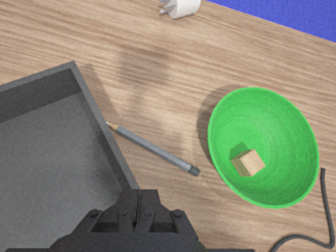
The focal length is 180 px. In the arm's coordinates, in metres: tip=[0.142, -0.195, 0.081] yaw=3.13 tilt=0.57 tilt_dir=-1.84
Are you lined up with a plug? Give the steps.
Plug: at (182, 2)
Going straight down, the gripper lands at: (137, 194)
Offset right in the picture ~ 0.054 m
Offset up in the picture ~ 0.247 m
Picture right, in the arm's axes = (cos(yaw), sin(yaw)) = (cos(3.13), sin(3.13)) = (-1.000, 0.012)
Picture up, in the arm's axes = (-sin(yaw), cos(yaw)) = (-0.012, -1.000)
Move = offset right * picture right + offset up * picture up = 0.054 * (-1.000, 0.012) + 0.247 * (-0.012, -1.000) = (-0.057, -0.246) m
Goal = tip + move = (0.142, -0.195) + (-0.057, -0.246) = (0.085, -0.441) m
Length of the move = sqrt((-0.057)**2 + (-0.246)**2) = 0.253 m
Lined up (within 0.02 m)? 0.253 >= 0.02, so no
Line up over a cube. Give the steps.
Cube: at (248, 163)
Going straight down, the gripper lands at: (137, 194)
Offset right in the picture ~ 0.124 m
Offset up in the picture ~ 0.029 m
Picture right, in the arm's axes = (cos(yaw), sin(yaw)) = (cos(3.13), sin(3.13)) = (-1.000, 0.012)
Picture up, in the arm's axes = (-sin(yaw), cos(yaw)) = (-0.012, -1.000)
Move = offset right * picture right + offset up * picture up = 0.124 * (-1.000, 0.012) + 0.029 * (-0.012, -1.000) = (-0.124, -0.028) m
Goal = tip + move = (0.142, -0.195) + (-0.124, -0.028) = (0.018, -0.223) m
Length of the move = sqrt((-0.124)**2 + (-0.028)**2) = 0.127 m
Lined up already (within 0.02 m)? 0.127 >= 0.02, so no
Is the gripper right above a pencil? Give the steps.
Pencil: at (154, 149)
Going straight down, the gripper lands at: (137, 194)
Offset right in the picture ~ 0.021 m
Offset up in the picture ~ 0.044 m
Picture right, in the arm's axes = (cos(yaw), sin(yaw)) = (cos(3.13), sin(3.13)) = (-1.000, 0.012)
Picture up, in the arm's axes = (-sin(yaw), cos(yaw)) = (-0.012, -1.000)
Move = offset right * picture right + offset up * picture up = 0.021 * (-1.000, 0.012) + 0.044 * (-0.012, -1.000) = (-0.022, -0.044) m
Goal = tip + move = (0.142, -0.195) + (-0.022, -0.044) = (0.120, -0.239) m
Length of the move = sqrt((-0.022)**2 + (-0.044)**2) = 0.049 m
Lined up (within 0.02 m)? 0.049 >= 0.02, so no
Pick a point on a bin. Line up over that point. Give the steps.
Bin: at (29, 167)
Going straight down, the gripper lands at: (137, 194)
Offset right in the picture ~ -0.110 m
Offset up in the picture ~ 0.023 m
Picture right, in the arm's axes = (cos(yaw), sin(yaw)) = (cos(3.13), sin(3.13)) = (-1.000, 0.012)
Picture up, in the arm's axes = (-sin(yaw), cos(yaw)) = (-0.012, -1.000)
Move = offset right * picture right + offset up * picture up = -0.110 * (-1.000, 0.012) + 0.023 * (-0.012, -1.000) = (0.110, -0.024) m
Goal = tip + move = (0.142, -0.195) + (0.110, -0.024) = (0.252, -0.219) m
Length of the move = sqrt(0.110**2 + (-0.024)**2) = 0.113 m
Lined up already (within 0.02 m)? 0.113 >= 0.02, so no
